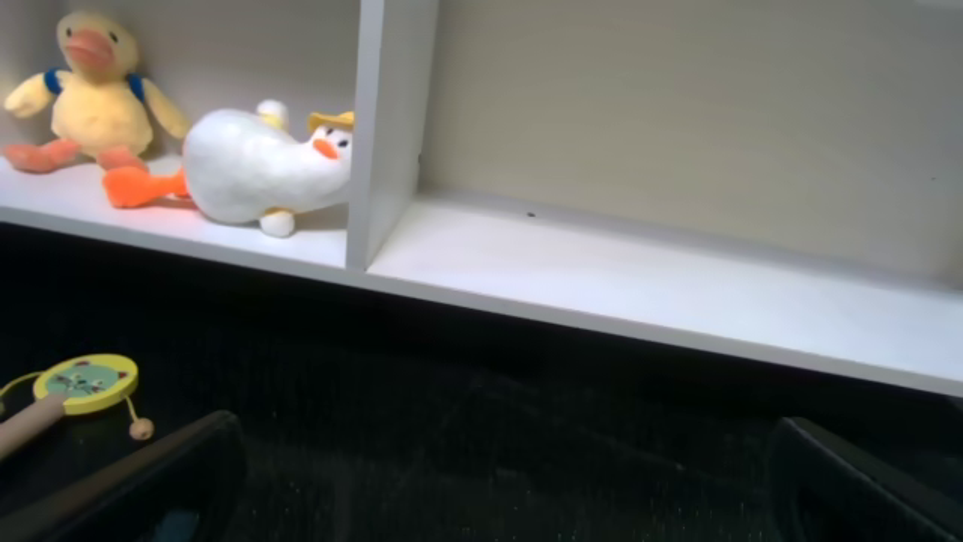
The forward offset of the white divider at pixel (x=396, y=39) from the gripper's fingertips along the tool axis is 24.1 cm.
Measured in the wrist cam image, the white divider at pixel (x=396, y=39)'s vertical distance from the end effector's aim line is 5.9 cm up.
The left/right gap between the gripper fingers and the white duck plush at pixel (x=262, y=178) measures 14.3 cm left.
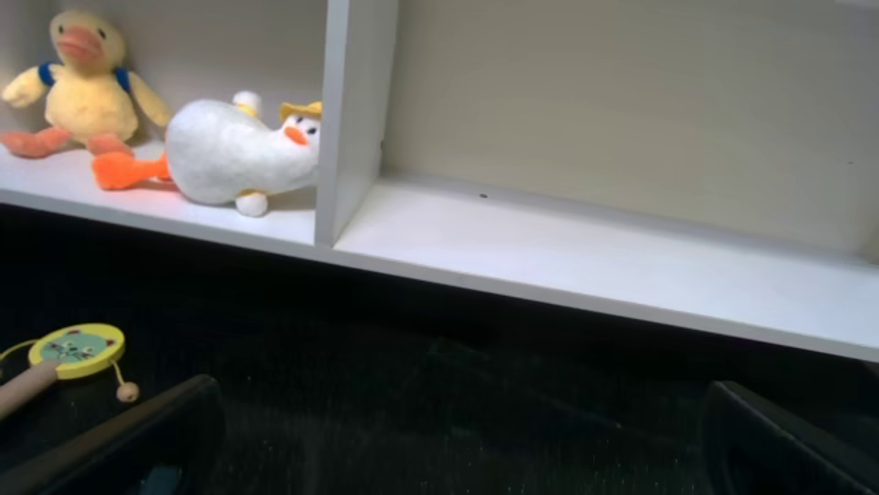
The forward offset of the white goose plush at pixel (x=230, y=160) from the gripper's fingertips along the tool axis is 23.0 cm.
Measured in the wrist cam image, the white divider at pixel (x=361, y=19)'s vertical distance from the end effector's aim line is 6.9 cm up.
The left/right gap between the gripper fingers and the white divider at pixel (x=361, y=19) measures 5.2 cm left.
